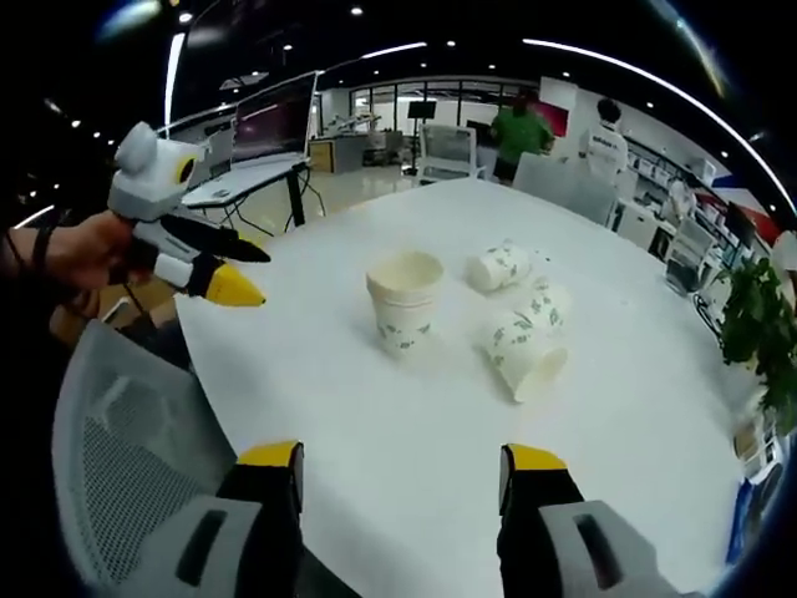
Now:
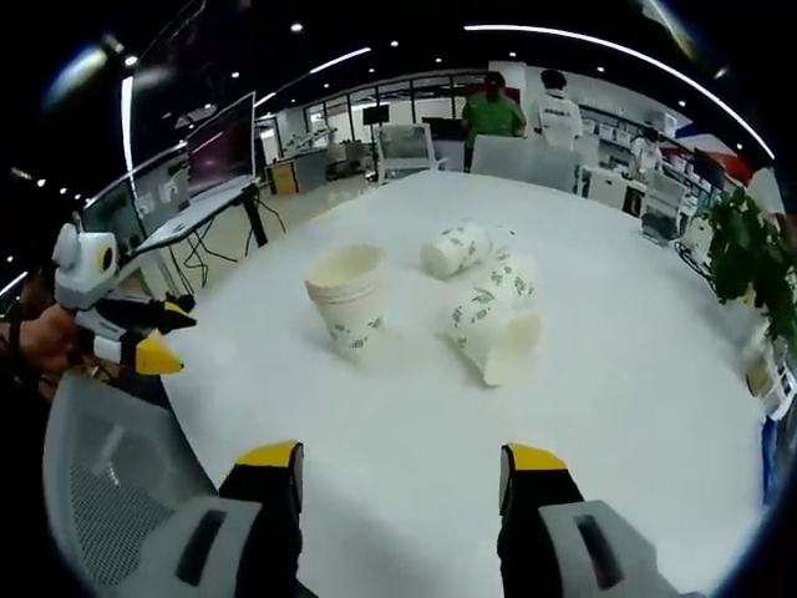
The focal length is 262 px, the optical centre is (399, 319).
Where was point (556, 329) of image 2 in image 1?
[577, 361]
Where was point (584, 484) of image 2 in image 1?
hidden
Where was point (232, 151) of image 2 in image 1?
[285, 126]
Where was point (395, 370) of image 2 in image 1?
[434, 375]
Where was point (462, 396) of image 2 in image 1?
[492, 409]
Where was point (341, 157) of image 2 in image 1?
[381, 145]
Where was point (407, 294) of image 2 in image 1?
[449, 303]
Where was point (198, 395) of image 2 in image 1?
[229, 368]
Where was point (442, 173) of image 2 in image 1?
[484, 183]
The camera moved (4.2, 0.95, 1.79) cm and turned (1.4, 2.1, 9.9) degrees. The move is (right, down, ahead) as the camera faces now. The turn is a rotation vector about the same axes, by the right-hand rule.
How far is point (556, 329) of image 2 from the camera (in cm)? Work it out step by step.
Match in image 1: (577, 361)
Lens distortion: too large to triangulate
Estimated depth ≈ 27.4 cm
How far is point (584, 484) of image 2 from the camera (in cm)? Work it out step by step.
Match in image 1: hidden, so can't triangulate
Estimated depth ≈ 14.1 cm
